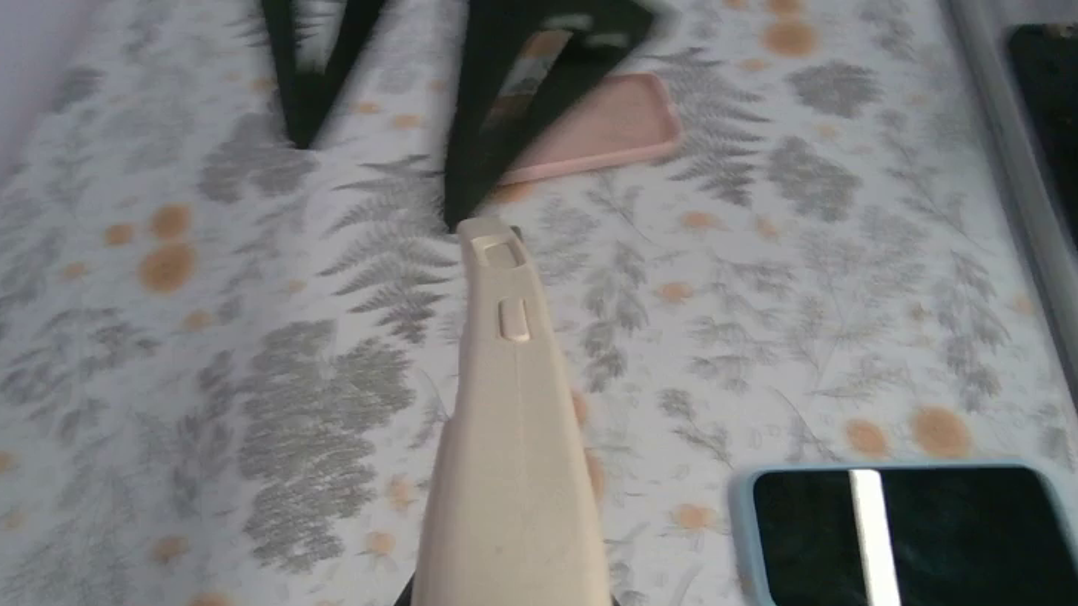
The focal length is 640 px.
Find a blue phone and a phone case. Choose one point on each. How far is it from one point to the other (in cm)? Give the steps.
Blue phone: pixel (877, 541), depth ≈ 31.1 cm
Phone case: pixel (746, 537), depth ≈ 32.7 cm
Difference across the image ≈ 5.8 cm
Depth difference = 32.7 − 31.1 = 1.6 cm
Straight-line distance = √(difference across the image² + depth difference²) = √(5.8² + 1.6²) = 6.0 cm
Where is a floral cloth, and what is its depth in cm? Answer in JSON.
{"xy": [147, 460], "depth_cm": 37.5}
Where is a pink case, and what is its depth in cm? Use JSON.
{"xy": [619, 129], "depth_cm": 45.4}
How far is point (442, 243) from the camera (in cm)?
42.8
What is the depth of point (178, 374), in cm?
39.9
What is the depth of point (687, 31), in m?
0.499
